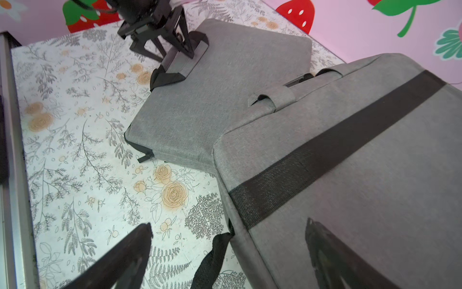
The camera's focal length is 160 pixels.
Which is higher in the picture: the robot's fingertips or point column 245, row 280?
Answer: In the picture, the robot's fingertips appear higher than point column 245, row 280.
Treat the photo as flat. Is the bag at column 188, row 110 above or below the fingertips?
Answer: The bag at column 188, row 110 appears above the fingertips in the photo.
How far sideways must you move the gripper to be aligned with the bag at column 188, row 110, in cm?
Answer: 7.3 cm to the left, more or less.
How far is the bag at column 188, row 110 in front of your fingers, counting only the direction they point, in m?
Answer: 0.219 m ahead.
